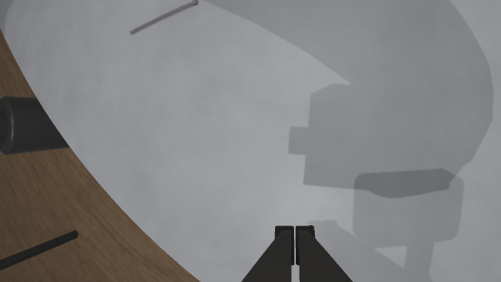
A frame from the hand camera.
<question>Find the gripper displacement, left-right and up-down in the camera view, that aligns it with the point at 438,241. Answer in millimeters. Return JSON. Count right and up as positive.</question>
<answer>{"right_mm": 115, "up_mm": -52}</answer>
<question>The hex key at 172,11: how do the jaws need to move on all three axes to get there? Answer in millimeters. Return JSON. Use signs: + is right and up and forward.</question>
<answer>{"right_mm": -105, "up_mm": 119, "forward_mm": 127}</answer>
<question>left or right to line up w/ the point at 193,161? Return JSON.</question>
<answer>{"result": "left"}</answer>
<question>Tell me the along-axis distance from the gripper's tips to the point at 438,241. Answer in millimeters. Return JSON.</question>
<answer>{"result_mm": 36}</answer>
<question>how far do I still have to push forward to be even with the point at 193,161
Answer in millimeters. Return JSON.</question>
<answer>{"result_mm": 89}</answer>
